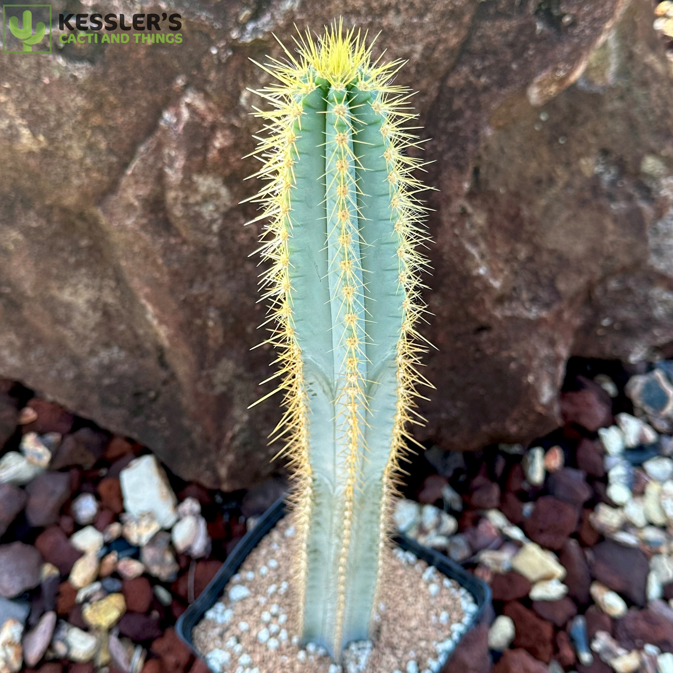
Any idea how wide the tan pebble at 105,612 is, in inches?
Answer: 0.6 in
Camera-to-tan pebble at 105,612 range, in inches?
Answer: 13.0 in
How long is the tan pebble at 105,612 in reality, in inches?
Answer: 0.9 in
